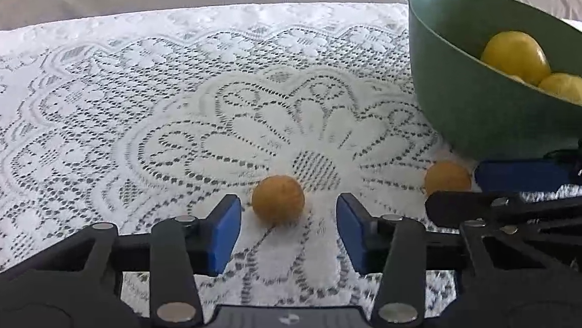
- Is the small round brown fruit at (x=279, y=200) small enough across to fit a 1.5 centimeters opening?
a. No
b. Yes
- a.
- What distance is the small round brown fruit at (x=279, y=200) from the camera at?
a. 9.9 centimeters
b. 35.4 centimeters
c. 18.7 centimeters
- c.
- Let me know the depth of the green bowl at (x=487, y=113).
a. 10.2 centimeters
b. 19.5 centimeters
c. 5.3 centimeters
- b.
